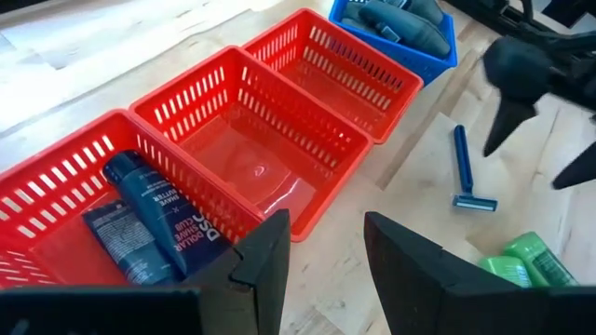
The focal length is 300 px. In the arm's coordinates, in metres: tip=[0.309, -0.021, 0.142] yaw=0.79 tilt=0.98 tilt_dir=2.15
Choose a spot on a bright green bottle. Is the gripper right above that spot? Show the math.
Bright green bottle: at (526, 247)
Spot straight below the gripper: (255, 301)
Gap right in the picture ≈ 0.245 m
Gap up in the picture ≈ 0.051 m
Picture right, in the arm's axes = (cos(yaw), sin(yaw)) = (cos(0.79), sin(0.79)) = (0.704, 0.710)
Picture up, in the arm's axes = (-sin(yaw), cos(yaw)) = (-0.710, 0.704)
Move = gap right × picture right + gap up × picture up = 0.245 × (0.704, 0.710) + 0.051 × (-0.710, 0.704) = (0.136, 0.210) m
Target = tip + move = (0.309, -0.021) + (0.136, 0.210) = (0.445, 0.189) m
Distance to move = √(0.136² + 0.210²) = 0.250 m
Lined up (within 0.02 m)? 0.250 ≥ 0.02, so no
